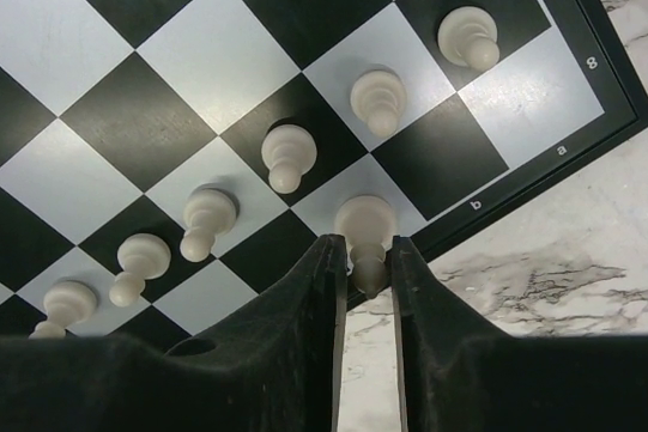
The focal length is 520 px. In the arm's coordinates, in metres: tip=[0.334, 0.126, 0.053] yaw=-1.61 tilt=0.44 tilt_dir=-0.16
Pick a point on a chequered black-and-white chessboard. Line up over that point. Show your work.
Chequered black-and-white chessboard: pixel (141, 22)
Spot straight below the gripper: (367, 243)
Offset right in the picture ≈ -0.057 m
Offset up in the picture ≈ 0.061 m
Picture right, in the arm's axes = (cos(yaw), sin(yaw)) = (cos(-1.61), sin(-1.61)) = (-0.039, -0.999)
Picture up, in the arm's axes = (-sin(yaw), cos(yaw)) = (0.999, -0.039)
Move = offset right · picture right + offset up · picture up = -0.057 · (-0.039, -0.999) + 0.061 · (0.999, -0.039) = (0.063, 0.055) m
Target = tip + move = (0.334, 0.126) + (0.063, 0.055) = (0.397, 0.181) m
Distance to move = √(0.063² + 0.055²) = 0.084 m
Already lined up (within 0.02 m)? 0.084 ≥ 0.02, so no
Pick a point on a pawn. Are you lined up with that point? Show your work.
Pawn: pixel (145, 255)
Spot straight below the gripper: (367, 243)
Offset right in the picture ≈ -0.070 m
Offset up in the picture ≈ -0.010 m
Picture right, in the arm's axes = (cos(yaw), sin(yaw)) = (cos(-1.61), sin(-1.61)) = (-0.039, -0.999)
Picture up, in the arm's axes = (-sin(yaw), cos(yaw)) = (0.999, -0.039)
Move = offset right · picture right + offset up · picture up = -0.070 · (-0.039, -0.999) + (-0.010) · (0.999, -0.039) = (-0.007, 0.070) m
Target = tip + move = (0.334, 0.126) + (-0.007, 0.070) = (0.327, 0.196) m
Distance to move = √((-0.007)² + 0.070²) = 0.070 m
Lined up (within 0.02 m)? 0.070 ≥ 0.02, so no
